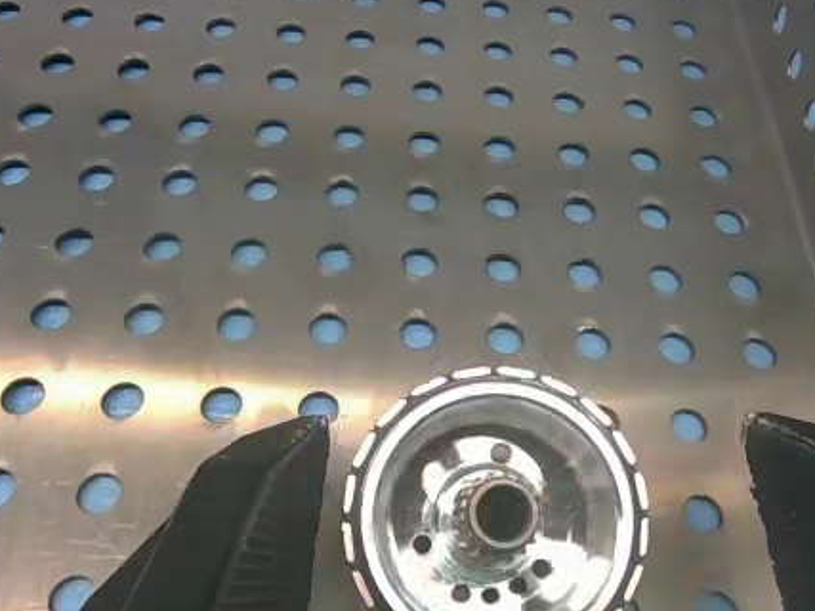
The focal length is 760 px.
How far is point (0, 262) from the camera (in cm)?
13.6
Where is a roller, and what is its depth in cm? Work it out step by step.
Pixel: (495, 522)
Endpoints: (342, 523), (647, 523)
Span in pixels = 647 - 342 = 305 px
True span ~ 4.3 cm
Distance = focal length * true span / span in pixels = 760 * 4.3 / 305 = 10.7 cm
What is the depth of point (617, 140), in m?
0.167
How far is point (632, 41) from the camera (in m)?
0.182
